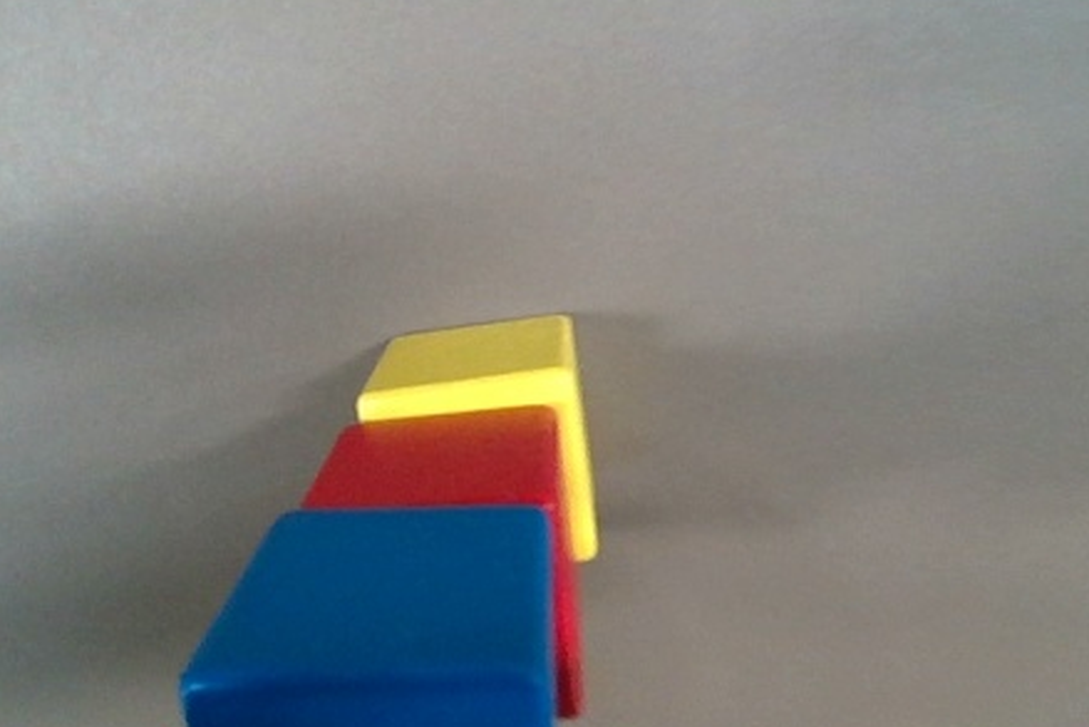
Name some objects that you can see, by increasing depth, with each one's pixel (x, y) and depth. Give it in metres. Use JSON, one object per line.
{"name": "red cube", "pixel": [494, 457], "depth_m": 0.192}
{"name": "yellow cube", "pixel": [522, 361], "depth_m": 0.224}

